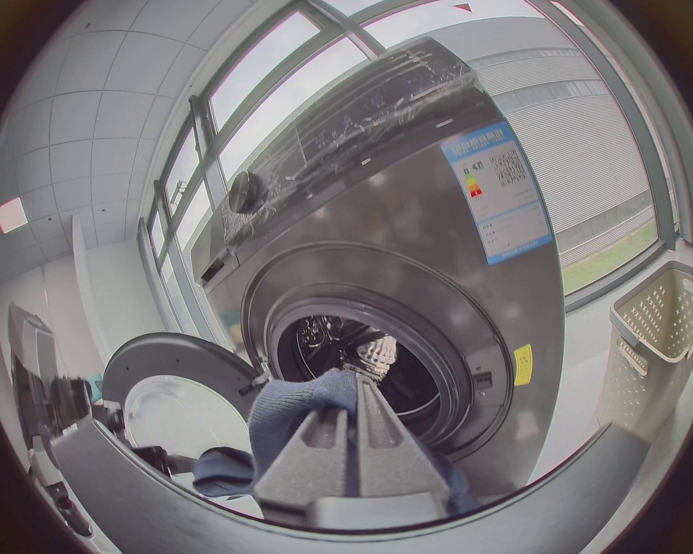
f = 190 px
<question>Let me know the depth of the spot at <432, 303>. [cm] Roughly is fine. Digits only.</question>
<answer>18</answer>
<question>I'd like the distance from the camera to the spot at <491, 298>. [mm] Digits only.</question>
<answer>145</answer>
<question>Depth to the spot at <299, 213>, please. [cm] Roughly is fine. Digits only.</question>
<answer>20</answer>
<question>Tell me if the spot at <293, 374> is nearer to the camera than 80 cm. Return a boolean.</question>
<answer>True</answer>
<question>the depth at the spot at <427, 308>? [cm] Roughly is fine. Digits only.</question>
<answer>18</answer>
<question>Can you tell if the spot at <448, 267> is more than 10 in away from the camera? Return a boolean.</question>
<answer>False</answer>
